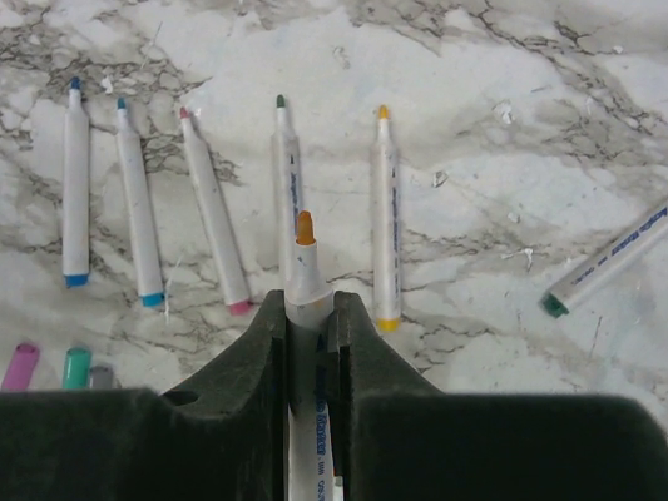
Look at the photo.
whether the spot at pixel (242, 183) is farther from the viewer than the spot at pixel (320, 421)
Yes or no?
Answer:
Yes.
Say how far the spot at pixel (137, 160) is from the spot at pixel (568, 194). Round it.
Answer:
Measured in 3D, the distance from the spot at pixel (137, 160) to the spot at pixel (568, 194) is 22 cm.
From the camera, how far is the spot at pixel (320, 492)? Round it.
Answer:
The depth of the spot at pixel (320, 492) is 15 cm.
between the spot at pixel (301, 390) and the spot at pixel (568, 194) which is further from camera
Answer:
Of the spot at pixel (301, 390) and the spot at pixel (568, 194), the camera is farther from the spot at pixel (568, 194).
